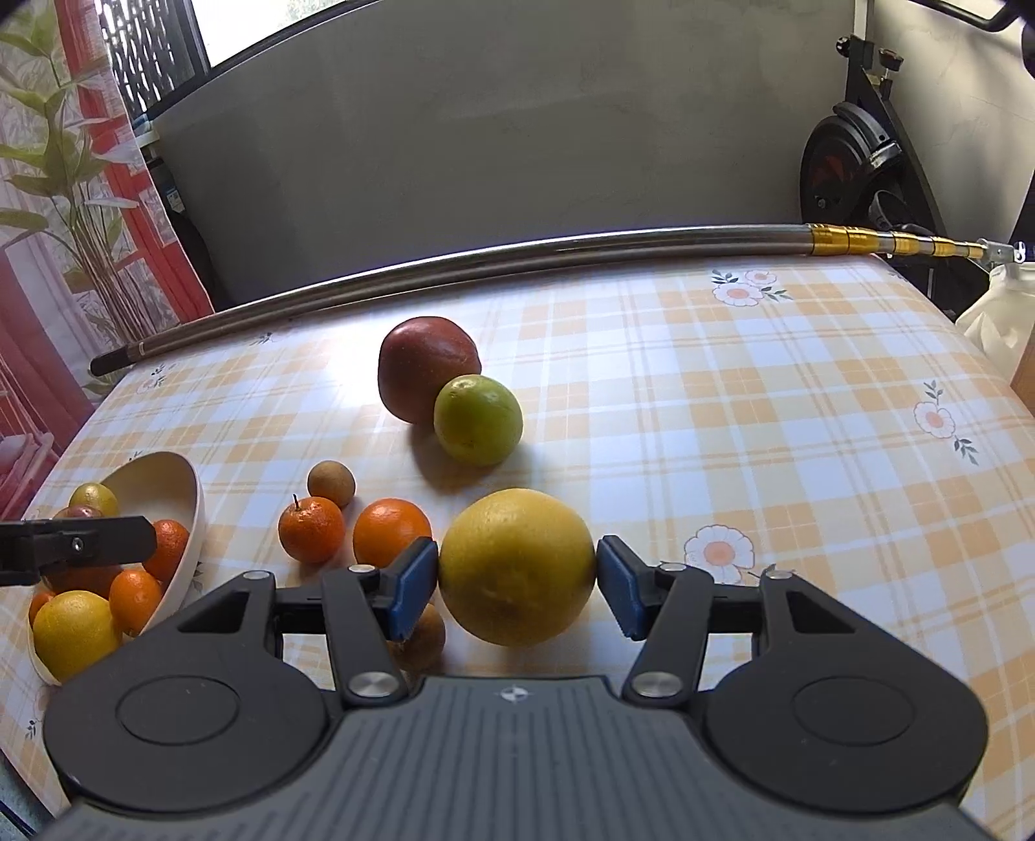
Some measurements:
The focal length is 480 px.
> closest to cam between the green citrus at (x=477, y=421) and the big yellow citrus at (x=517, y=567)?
The big yellow citrus
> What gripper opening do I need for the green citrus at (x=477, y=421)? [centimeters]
4.5cm
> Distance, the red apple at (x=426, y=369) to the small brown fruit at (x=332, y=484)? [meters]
0.081m
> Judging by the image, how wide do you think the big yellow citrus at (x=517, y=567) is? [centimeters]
4.3cm
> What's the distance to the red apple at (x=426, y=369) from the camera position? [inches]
10.1in
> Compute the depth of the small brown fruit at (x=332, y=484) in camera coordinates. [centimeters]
24.5cm
